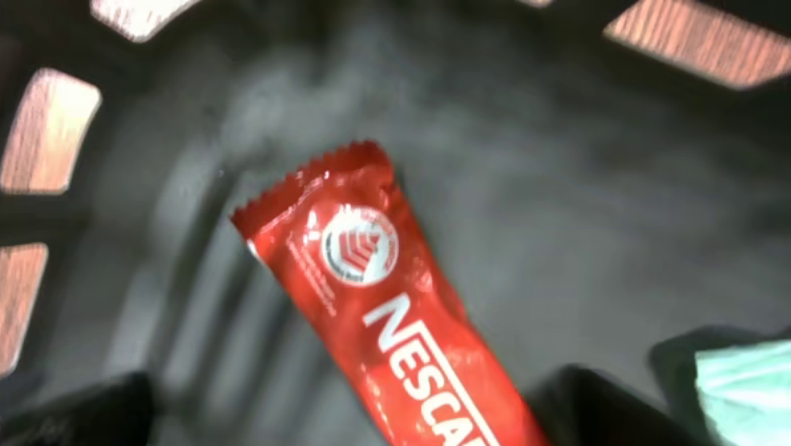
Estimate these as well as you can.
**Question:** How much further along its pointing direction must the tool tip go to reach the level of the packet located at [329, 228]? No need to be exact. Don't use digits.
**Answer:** nine millimetres

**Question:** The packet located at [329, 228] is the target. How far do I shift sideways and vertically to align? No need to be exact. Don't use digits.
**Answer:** left: seven millimetres, then up: thirty-six millimetres

